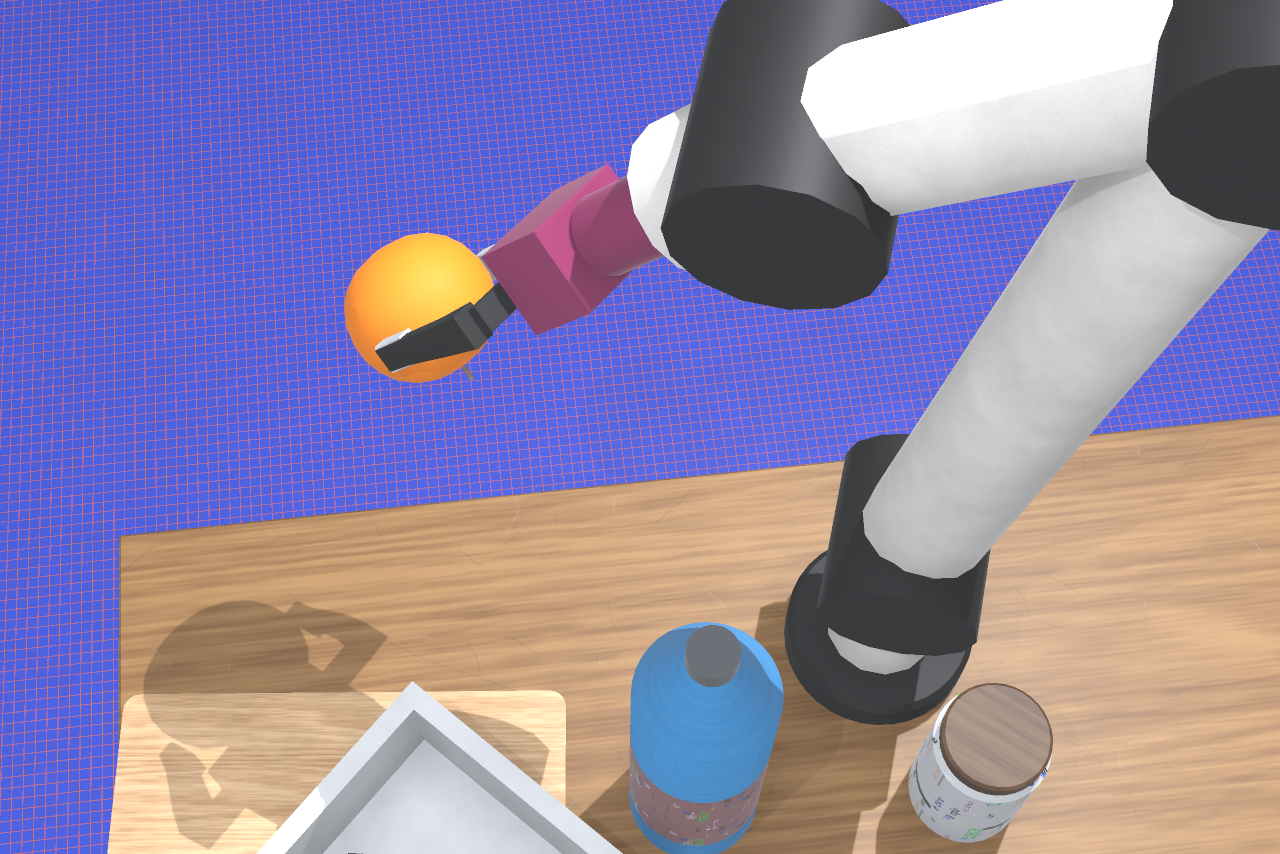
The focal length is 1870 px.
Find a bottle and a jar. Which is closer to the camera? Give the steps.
Bottle: at (701, 736), depth ≈ 103.9 cm
Jar: at (980, 762), depth ≈ 115.6 cm
Comparison: 103.9 < 115.6
Answer: bottle
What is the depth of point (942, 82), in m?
0.732
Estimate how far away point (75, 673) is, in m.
2.000
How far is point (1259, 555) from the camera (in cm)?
136.3
